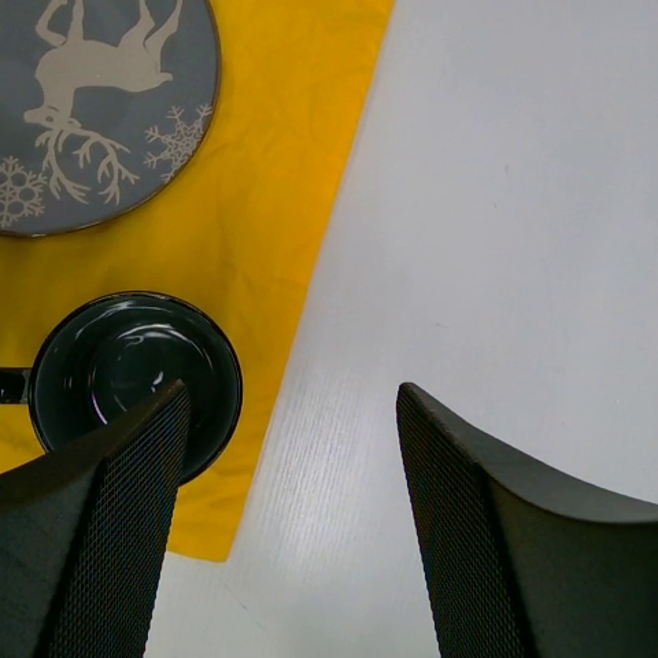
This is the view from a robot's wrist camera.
In this image, how far are the gripper's fingertips from the glossy dark handled mug at (x=128, y=343)?
1) 174 mm 2) 257 mm
1

Which side of the fingers is the yellow cloth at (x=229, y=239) on, and how far over?
1) left 40 mm 2) right 40 mm
1

Left or right of the gripper: the plate at (x=37, y=117)?
1) right 2) left
2

How far ahead of the fingertips is the plate at (x=37, y=117), measured along the gripper's pointing direction?
1) 206 mm 2) 108 mm
1

